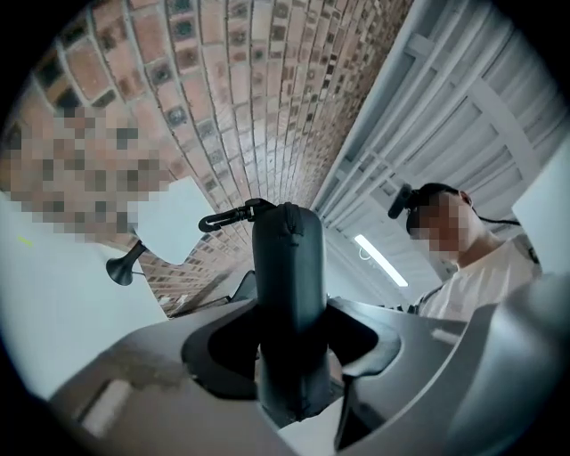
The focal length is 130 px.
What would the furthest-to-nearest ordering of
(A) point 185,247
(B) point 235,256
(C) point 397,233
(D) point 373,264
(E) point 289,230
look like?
(D) point 373,264, (C) point 397,233, (B) point 235,256, (A) point 185,247, (E) point 289,230

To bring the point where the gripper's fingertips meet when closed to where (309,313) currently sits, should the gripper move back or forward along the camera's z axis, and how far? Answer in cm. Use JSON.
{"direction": "back", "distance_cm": 2.9}

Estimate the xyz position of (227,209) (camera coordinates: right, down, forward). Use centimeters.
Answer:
(-32.8, -11.9, 66.8)

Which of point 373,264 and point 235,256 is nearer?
point 235,256

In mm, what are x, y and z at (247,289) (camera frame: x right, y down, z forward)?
(-453, 605, 1335)

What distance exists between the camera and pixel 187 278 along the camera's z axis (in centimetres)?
80.8

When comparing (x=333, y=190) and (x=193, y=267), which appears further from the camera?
(x=333, y=190)

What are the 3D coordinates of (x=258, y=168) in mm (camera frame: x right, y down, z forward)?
(-151, -309, 610)

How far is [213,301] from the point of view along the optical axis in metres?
1.885

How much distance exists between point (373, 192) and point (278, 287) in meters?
2.171

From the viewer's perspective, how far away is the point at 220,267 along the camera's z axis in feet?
3.859

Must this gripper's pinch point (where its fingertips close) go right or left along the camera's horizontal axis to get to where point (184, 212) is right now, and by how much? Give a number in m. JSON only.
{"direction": "left", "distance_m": 0.260}

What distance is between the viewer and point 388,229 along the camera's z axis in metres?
2.075

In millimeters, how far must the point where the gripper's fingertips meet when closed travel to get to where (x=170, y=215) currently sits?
325

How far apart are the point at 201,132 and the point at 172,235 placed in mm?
294

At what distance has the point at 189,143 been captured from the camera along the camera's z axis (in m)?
0.287

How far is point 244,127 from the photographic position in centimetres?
38.0

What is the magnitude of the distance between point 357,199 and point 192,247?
1877mm

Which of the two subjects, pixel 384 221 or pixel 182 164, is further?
pixel 384 221

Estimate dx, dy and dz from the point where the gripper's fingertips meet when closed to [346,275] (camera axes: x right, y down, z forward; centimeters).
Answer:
(119.1, 87.7, 257.4)

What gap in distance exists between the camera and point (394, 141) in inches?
34.87

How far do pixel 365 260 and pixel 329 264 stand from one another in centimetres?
82.0

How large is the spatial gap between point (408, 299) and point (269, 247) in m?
3.771

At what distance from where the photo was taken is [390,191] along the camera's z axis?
166.2 cm

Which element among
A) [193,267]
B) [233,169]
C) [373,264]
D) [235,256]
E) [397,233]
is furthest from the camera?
[373,264]

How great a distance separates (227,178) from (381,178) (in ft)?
4.947

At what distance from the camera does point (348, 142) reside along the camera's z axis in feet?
3.958
